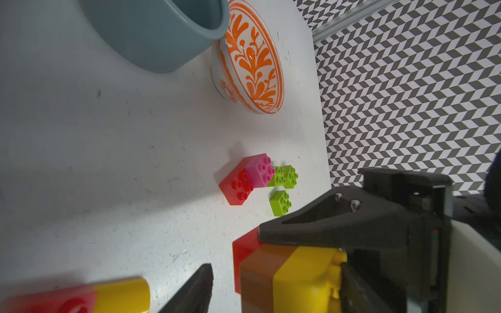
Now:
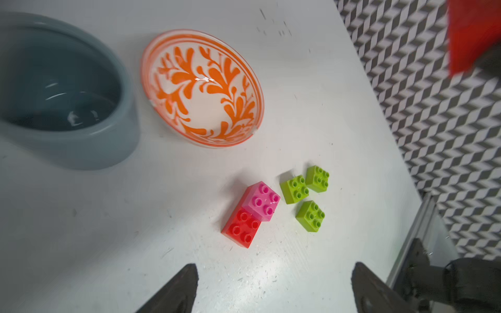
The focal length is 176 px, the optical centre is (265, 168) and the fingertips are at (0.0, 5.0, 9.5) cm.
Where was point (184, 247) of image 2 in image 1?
[188, 182]
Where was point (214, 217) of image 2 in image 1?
[217, 169]
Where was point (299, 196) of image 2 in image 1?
[279, 182]
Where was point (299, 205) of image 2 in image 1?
[273, 192]
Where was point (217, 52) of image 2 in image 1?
[262, 39]
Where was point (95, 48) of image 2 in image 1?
out of view
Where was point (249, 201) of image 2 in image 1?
[256, 163]
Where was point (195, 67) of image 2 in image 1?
[242, 39]
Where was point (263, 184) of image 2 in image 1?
[266, 156]
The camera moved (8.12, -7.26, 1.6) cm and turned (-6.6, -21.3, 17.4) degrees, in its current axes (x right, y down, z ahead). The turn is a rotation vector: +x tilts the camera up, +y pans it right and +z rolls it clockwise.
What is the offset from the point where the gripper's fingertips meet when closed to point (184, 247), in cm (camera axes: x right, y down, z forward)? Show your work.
Match in image 1: (188, 182)
Lens distortion: small
Without the rotation = (188, 182) rotated by (6.6, 21.3, -17.4) degrees = (261, 172)
Shift in x = 261 − 184 = 77 px
Pixels from centre = 261 − 265 = -4 px
Depth = (focal length × move right − pixels from centre × move ahead) ÷ shift = (176 × 8.12 − (-4) × 1.6) ÷ 77 = (1429.12 − (-6.4)) ÷ 77 = 1435.52 ÷ 77 = 18.6 cm
Right of the camera ≈ -8.7 cm
Down from the camera ≈ 7.9 cm
Offset = (right, down, depth) − fingertips = (-8.7, 7.9, 18.6) − (0.0, 5.0, 9.5) = (-8.7, 2.9, 9.1) cm
Between the fingers? no
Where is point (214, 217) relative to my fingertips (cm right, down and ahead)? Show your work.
Match in image 1: (217, 169)
Lens distortion: small
Without the rotation = (217, 169) rotated by (6.6, 21.3, -17.4) degrees = (282, 153)
Shift in x = 282 − 214 = 68 px
Pixels from centre = 282 − 265 = 17 px
Depth = (focal length × move right − pixels from centre × move ahead) ÷ shift = (176 × 8.12 − 17 × 1.6) ÷ 68 = (1429.12 − 27.2) ÷ 68 = 1401.92 ÷ 68 = 20.6 cm
Right of the camera ≈ -6.1 cm
Down from the camera ≈ 5.4 cm
Offset = (right, down, depth) − fingertips = (-6.1, 5.4, 20.6) − (0.0, 5.0, 9.5) = (-6.1, 0.4, 11.1) cm
Between the fingers? no
